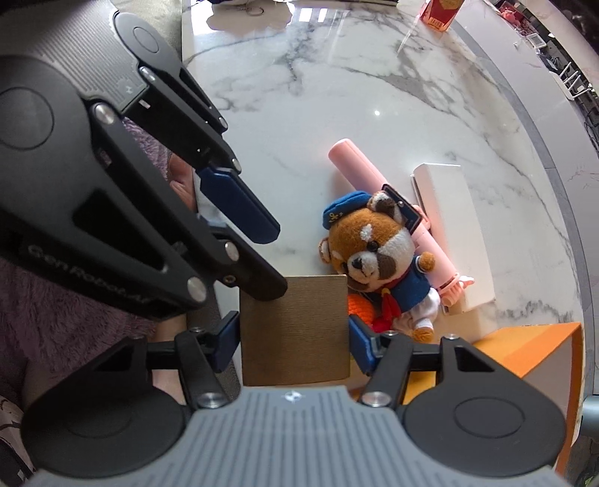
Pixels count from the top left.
Operator: How far is point 451,250 from where the picture was taken? Roughly is fine.
Robot: 235 mm
Operator: At what distance from the camera does the orange crocheted toy located at 361,305 appear? Roughly is fine.
Robot: 203 mm
Operator: Please estimate how far point 333,289 lies from the orange crocheted toy located at 361,305. Roughly is fine.
Robot: 82 mm
Operator: Tell me the depth offset from point 333,289 to point 482,245. Roughly is fine.
Robot: 113 mm
Operator: Measure how far point 379,66 and point 482,245 are from each other. Roughly is fine.
Robot: 287 mm
Operator: Depth estimate for point 379,66, please. Roughly is fine.
Robot: 328 mm
Operator: Give the depth of point 299,248 relative to the camera. Roughly is fine.
Robot: 245 mm
Operator: What's the camera's distance to point 458,135? Roughly is fine.
Robot: 317 mm
